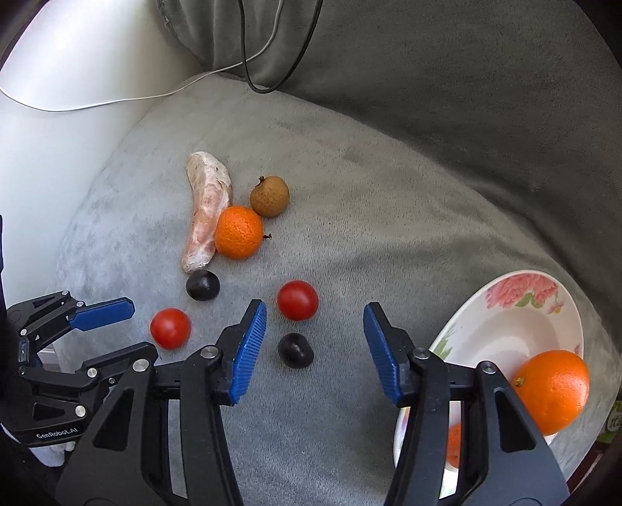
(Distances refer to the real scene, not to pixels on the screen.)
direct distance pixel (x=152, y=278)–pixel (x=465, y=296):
247 millimeters
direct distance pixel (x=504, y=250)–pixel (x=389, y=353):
140 millimeters
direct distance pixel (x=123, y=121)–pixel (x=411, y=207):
379 millimeters
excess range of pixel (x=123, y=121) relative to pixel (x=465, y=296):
88 millimeters
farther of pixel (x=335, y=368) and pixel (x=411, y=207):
pixel (x=411, y=207)
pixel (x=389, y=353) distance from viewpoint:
78 millimeters
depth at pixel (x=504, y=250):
141 millimeters
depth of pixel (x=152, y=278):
173 millimeters
